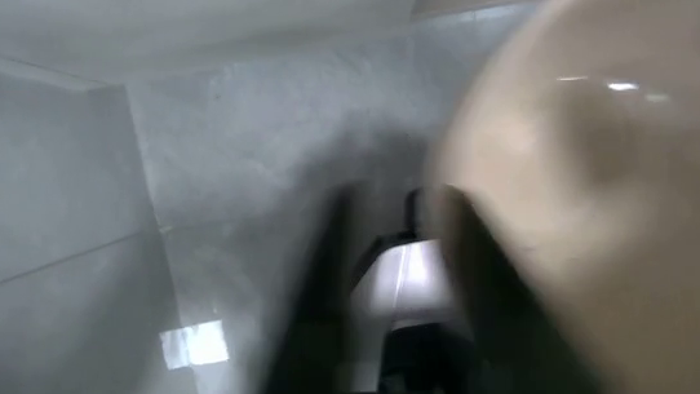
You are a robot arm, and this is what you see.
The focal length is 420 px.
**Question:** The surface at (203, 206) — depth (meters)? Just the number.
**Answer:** 0.716

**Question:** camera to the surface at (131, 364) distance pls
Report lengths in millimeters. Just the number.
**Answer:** 601

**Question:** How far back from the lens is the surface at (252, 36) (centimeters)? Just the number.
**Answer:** 47.4

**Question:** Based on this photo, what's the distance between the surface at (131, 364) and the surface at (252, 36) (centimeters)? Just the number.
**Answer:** 47.9

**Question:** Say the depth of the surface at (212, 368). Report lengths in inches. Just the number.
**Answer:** 29.6

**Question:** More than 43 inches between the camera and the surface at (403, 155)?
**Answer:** no

